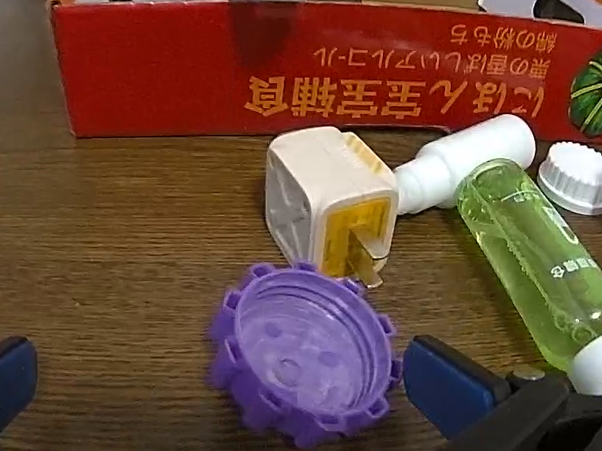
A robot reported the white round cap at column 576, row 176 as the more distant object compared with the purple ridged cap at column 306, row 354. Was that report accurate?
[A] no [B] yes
[B] yes
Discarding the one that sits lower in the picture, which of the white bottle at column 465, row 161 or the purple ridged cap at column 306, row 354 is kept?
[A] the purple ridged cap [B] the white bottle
[B] the white bottle
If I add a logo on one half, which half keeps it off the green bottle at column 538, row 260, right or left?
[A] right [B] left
[B] left
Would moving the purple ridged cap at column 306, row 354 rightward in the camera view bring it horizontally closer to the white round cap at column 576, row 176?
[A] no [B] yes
[B] yes
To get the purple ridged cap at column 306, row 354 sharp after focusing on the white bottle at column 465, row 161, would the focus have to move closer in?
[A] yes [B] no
[A] yes
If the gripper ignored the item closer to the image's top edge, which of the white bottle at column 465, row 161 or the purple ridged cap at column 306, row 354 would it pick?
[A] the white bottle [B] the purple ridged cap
[B] the purple ridged cap
